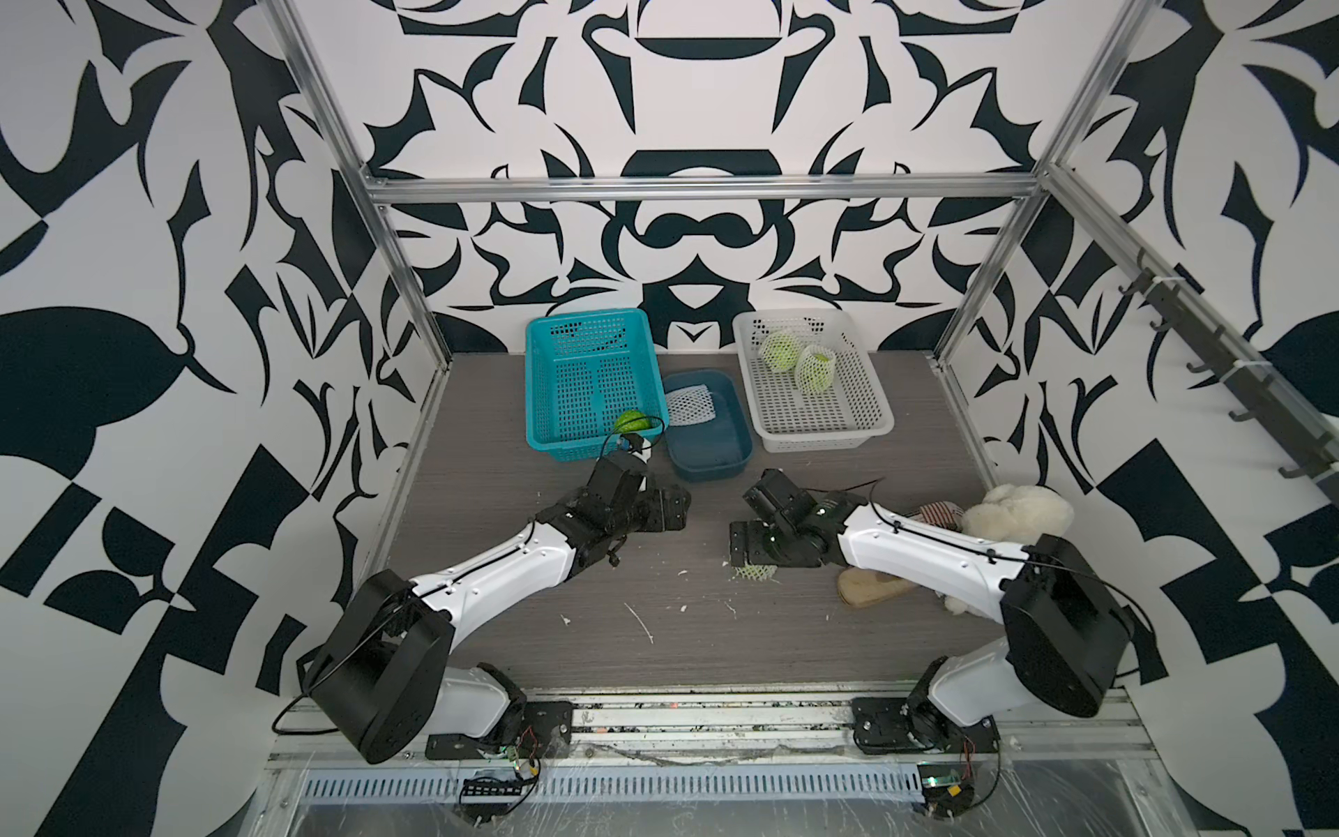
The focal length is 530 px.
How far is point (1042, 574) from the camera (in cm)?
49.2
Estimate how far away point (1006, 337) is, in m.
1.05
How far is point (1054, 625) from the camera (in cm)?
43.6
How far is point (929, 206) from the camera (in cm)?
99.8
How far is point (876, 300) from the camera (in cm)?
117.8
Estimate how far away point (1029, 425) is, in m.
1.00
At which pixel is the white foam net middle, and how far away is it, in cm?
(814, 370), 110.2 cm
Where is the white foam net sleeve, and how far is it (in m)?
(779, 349), 1.137 m
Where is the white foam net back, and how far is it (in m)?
(692, 404), 1.084 m
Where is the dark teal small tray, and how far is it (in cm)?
(710, 429), 110.6 cm
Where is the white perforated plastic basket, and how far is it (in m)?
(812, 381), 1.116 m
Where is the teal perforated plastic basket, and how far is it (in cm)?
(585, 370), 119.5 cm
